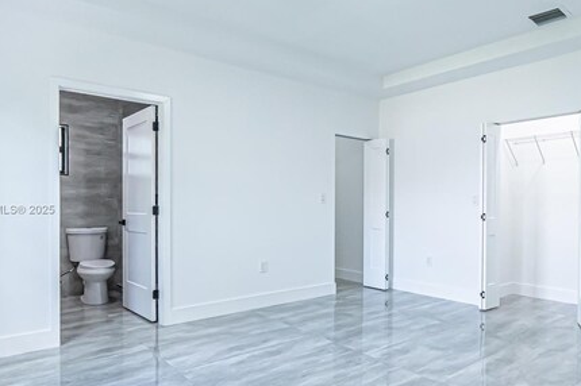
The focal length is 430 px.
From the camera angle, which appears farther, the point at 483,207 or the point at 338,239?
the point at 338,239

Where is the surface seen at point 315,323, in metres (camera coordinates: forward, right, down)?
(4.16, 0.25, 1.27)

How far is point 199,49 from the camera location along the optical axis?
4.26 meters

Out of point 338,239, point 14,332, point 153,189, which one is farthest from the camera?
point 338,239

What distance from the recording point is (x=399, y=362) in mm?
3099

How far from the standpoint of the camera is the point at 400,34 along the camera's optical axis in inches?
164

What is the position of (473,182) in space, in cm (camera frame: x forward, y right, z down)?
(494, 214, -12)

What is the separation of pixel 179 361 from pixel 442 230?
11.4 feet

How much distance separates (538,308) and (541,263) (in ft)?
2.48

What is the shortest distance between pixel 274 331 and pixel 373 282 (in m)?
2.35

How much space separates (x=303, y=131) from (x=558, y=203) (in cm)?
325

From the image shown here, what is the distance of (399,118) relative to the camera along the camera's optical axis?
5854mm

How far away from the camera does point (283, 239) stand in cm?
504

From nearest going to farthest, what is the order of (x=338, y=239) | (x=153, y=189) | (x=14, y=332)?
(x=14, y=332) < (x=153, y=189) < (x=338, y=239)

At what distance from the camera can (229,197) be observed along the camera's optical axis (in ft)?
15.1

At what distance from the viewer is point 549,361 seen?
3.10m

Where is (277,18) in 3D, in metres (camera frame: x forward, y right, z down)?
(3.87, -0.10, -1.53)

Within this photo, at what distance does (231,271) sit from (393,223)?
2441 millimetres

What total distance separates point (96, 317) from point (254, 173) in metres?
2.19

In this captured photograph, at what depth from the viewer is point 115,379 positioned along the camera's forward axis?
287cm

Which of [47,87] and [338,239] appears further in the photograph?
[338,239]

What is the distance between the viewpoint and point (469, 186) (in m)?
4.99
